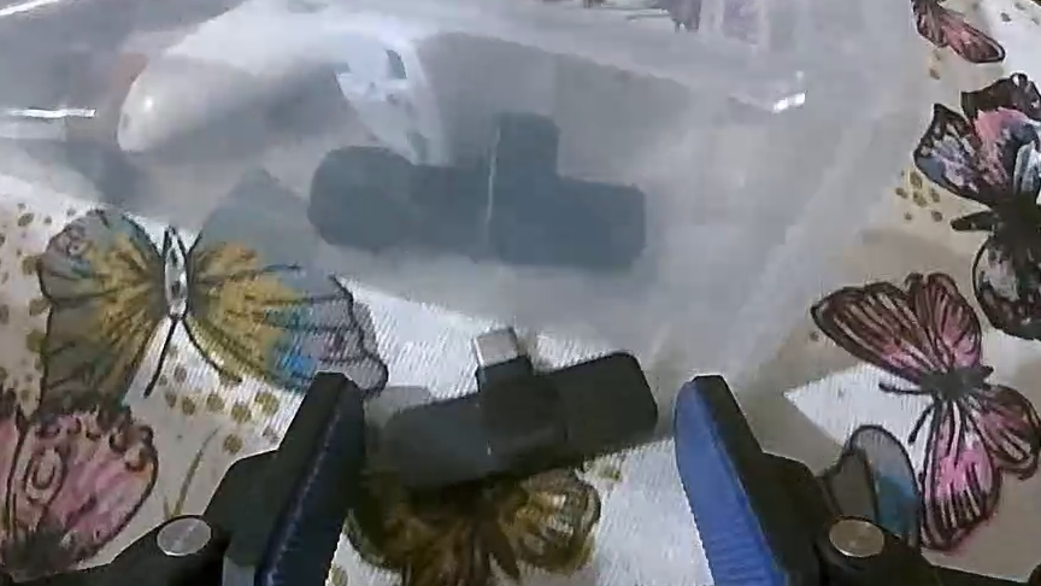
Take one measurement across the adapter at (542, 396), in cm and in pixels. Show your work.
Physical size: about 4.3 cm
Endpoints: (388, 419), (647, 382)
Size in pixels = sqrt((647 - 388)^2 + (419 - 382)^2) = 262 px
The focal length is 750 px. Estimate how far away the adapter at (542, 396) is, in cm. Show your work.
Depth = focal length * physical size / size in pixels = 750 * 4.3 / 262 = 12.3 cm
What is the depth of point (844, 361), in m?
0.128
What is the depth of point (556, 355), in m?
0.128
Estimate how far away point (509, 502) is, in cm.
11.4
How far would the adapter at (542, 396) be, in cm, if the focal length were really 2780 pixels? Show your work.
Depth = focal length * physical size / size in pixels = 2780 * 4.3 / 262 = 45.6 cm
